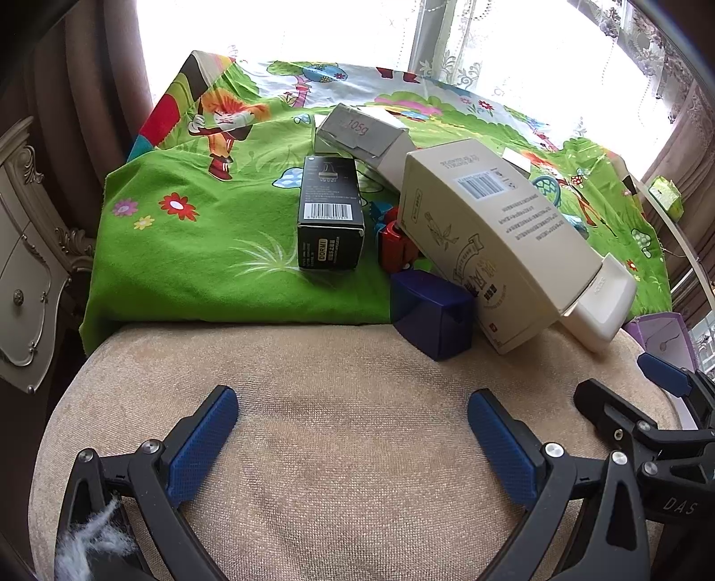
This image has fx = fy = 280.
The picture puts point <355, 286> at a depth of 17 cm.
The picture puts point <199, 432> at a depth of 7 cm.
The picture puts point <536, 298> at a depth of 9 cm.
